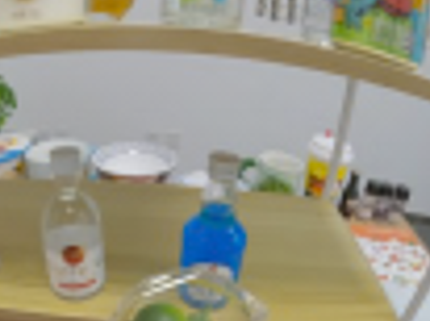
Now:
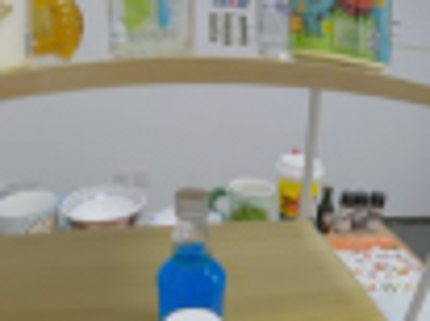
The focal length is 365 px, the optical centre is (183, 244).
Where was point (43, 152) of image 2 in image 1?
[78, 103]
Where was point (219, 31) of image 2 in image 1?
[266, 6]
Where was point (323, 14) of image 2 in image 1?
[364, 10]
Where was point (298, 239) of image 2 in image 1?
[319, 217]
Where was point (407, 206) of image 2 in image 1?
[428, 205]
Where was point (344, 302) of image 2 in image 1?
[353, 282]
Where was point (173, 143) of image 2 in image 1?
[208, 110]
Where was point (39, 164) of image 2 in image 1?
[73, 115]
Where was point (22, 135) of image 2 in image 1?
[59, 85]
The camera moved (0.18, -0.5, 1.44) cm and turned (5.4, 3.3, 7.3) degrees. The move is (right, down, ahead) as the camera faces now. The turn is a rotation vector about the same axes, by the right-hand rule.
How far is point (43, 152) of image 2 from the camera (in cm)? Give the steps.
In image 1: (78, 103)
Lens distortion: too large to triangulate
Estimated depth ≈ 190.7 cm
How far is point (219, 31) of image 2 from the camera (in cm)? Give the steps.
In image 1: (266, 6)
Lens distortion: too large to triangulate
Estimated depth ≈ 166.4 cm
